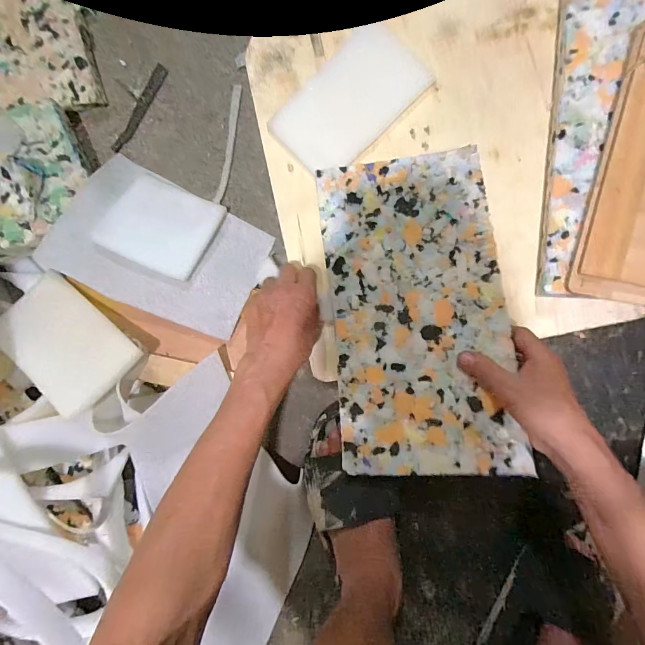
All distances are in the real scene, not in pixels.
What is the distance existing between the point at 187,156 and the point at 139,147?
0.232 ft

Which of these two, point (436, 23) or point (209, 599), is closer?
point (209, 599)

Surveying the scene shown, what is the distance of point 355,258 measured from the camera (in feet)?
1.419

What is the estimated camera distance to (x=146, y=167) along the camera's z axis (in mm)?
503

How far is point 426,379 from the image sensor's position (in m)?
0.401

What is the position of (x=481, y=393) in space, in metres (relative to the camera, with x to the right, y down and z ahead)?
(0.162, 0.072, 0.381)

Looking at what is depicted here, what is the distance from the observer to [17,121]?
45.5 cm

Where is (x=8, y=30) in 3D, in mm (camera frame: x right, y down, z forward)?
(-414, -386, 493)

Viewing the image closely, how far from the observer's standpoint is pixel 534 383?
346 mm

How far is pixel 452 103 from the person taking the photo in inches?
18.11

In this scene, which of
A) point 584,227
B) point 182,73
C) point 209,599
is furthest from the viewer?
point 182,73

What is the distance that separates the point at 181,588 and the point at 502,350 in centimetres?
34.2

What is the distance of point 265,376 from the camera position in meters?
0.359

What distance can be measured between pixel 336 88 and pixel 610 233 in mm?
358

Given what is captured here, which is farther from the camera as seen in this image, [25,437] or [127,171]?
[127,171]

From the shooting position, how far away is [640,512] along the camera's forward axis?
0.281m

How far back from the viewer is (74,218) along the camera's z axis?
460mm

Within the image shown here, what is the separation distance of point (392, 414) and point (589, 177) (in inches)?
13.52

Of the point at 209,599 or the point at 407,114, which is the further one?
the point at 407,114

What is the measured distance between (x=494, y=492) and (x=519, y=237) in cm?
33.0

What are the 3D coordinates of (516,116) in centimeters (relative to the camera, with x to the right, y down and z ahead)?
(23.8, -25.3, 45.8)

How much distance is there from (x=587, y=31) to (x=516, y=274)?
27.2 cm

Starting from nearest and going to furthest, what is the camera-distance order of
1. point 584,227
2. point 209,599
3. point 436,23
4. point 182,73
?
point 209,599 → point 584,227 → point 436,23 → point 182,73
